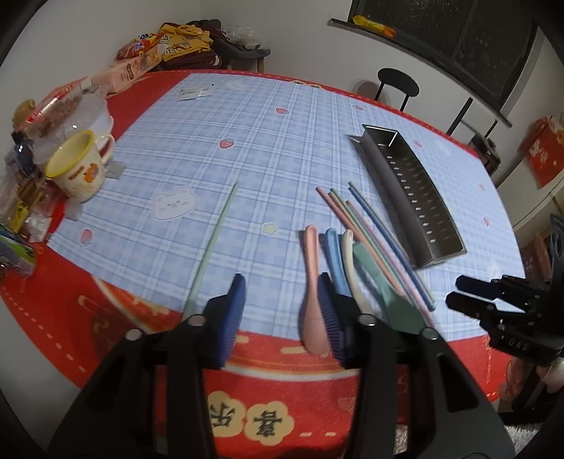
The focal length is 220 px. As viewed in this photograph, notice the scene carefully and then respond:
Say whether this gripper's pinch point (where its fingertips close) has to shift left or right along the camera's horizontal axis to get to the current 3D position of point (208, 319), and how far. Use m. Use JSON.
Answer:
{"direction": "left", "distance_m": 0.031}

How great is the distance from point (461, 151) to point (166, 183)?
2.776 feet

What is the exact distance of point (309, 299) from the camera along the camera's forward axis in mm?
223

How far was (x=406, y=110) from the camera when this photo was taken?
3.727 feet

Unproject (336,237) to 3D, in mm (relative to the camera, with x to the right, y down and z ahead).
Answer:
(67, 13, 262)

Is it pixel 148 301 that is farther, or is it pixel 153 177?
pixel 153 177

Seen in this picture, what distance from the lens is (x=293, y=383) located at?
0.181 metres

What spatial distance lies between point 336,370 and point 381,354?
174mm

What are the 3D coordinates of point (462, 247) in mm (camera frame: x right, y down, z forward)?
(284, 33, 253)

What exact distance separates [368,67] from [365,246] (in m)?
1.259

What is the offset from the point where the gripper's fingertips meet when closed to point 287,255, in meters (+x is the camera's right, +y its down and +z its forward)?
(0.007, -0.001, 0.124)

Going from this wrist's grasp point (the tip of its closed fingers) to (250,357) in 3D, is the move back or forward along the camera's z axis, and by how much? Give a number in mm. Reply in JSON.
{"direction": "forward", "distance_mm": 60}

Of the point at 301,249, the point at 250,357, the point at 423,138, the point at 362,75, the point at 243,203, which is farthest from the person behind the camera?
the point at 362,75

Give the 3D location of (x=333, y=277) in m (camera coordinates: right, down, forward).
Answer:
(0.060, 0.060, 0.246)

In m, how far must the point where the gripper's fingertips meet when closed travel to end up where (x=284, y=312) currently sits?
0.106

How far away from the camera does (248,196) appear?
0.952ft

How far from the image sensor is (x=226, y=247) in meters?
0.249

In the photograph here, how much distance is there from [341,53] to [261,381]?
141.9cm

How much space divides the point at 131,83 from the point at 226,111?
441 millimetres

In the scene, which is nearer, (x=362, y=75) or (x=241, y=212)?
(x=241, y=212)

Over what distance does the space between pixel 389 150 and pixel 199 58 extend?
2.460ft

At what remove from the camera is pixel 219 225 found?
0.262 m

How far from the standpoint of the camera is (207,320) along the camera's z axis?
3.18 inches

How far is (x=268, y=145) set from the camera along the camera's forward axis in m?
0.352

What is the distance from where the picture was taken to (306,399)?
0.564 feet

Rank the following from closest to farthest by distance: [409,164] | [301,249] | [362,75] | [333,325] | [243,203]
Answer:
1. [333,325]
2. [301,249]
3. [243,203]
4. [409,164]
5. [362,75]

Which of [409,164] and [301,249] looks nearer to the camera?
[301,249]
